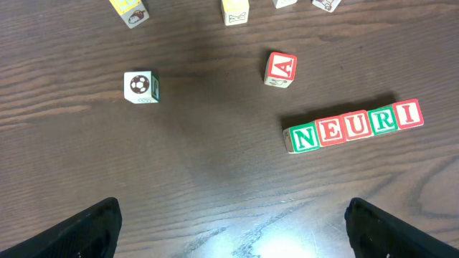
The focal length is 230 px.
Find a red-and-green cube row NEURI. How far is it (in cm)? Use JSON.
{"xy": [354, 125], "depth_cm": 25.7}
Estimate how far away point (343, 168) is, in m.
0.281
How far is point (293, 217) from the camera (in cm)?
27.3
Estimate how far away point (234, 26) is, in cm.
29.8
